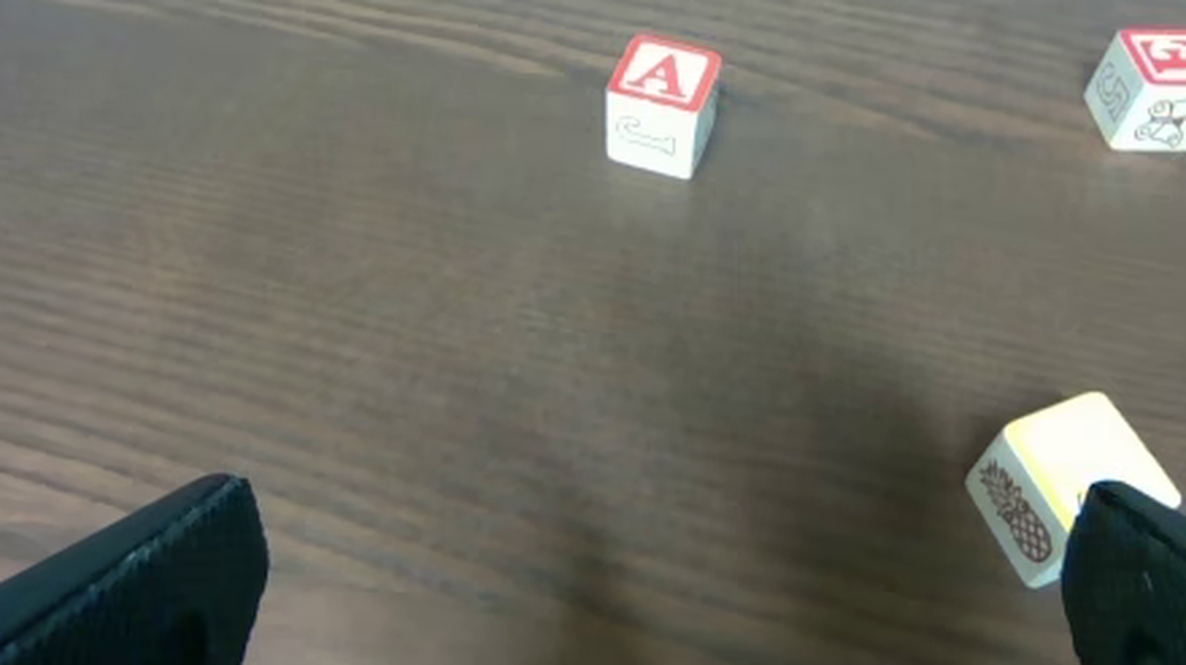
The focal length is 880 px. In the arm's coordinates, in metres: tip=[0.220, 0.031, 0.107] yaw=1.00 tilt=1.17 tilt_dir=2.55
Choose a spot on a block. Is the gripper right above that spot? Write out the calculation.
Block: pixel (1068, 447)
Spot straight below the gripper: below the picture
Error right in the picture ≈ 0.098 m
Error up in the picture ≈ 0.055 m
Picture right, in the arm's axes = (cos(yaw), sin(yaw)) = (cos(1.00), sin(1.00)) = (0.540, 0.841)
Picture up, in the arm's axes = (-sin(yaw), cos(yaw)) = (-0.841, 0.540)
Move = error right · picture right + error up · picture up = 0.098 · (0.540, 0.841) + 0.055 · (-0.841, 0.540) = (0.007, 0.112) m
New position = tip + move = (0.220, 0.031) + (0.007, 0.112) = (0.227, 0.143) m
Distance to move = √(0.007² + 0.112²) = 0.112 m
Lined up (within 0.02 m)? 0.112 ≥ 0.02, so no
